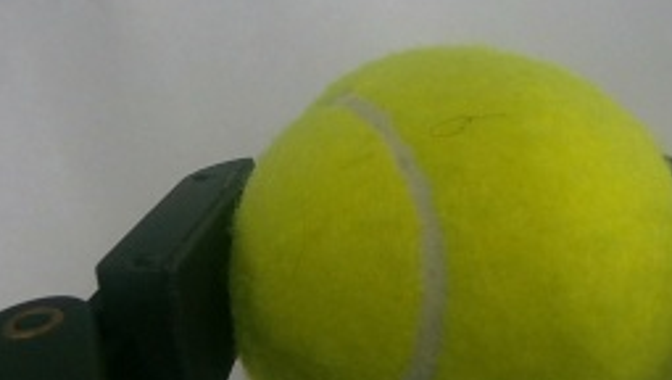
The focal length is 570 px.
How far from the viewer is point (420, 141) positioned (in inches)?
2.78

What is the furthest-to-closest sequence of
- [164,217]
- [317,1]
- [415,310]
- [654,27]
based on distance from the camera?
[317,1] > [654,27] > [164,217] > [415,310]

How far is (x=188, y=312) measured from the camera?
7.6 centimetres

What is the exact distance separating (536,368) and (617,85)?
0.465ft

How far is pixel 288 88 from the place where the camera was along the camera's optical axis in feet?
0.653

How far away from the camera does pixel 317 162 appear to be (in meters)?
0.076

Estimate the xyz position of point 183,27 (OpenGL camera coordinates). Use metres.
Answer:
(-0.052, 0.057, -0.210)

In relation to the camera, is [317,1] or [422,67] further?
[317,1]

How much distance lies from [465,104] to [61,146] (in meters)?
0.181

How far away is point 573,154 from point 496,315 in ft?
0.072

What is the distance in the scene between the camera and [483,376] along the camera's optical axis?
63mm

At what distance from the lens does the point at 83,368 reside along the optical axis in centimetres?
6.5

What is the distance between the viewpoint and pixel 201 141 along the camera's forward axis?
0.204 metres

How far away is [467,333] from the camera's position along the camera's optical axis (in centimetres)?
6.3

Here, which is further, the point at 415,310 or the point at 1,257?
the point at 1,257

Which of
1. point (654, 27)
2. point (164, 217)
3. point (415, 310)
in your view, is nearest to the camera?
point (415, 310)

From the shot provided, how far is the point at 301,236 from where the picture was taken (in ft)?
0.241

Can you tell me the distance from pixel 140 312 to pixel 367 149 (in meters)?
0.035

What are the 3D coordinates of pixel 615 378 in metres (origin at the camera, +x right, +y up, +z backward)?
(0.033, -0.022, -0.063)

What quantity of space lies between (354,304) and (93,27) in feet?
0.616

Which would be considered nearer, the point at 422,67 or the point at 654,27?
the point at 422,67

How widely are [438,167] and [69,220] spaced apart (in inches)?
6.96

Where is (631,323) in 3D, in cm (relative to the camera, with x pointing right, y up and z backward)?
(3.5, -1.6, -6.4)
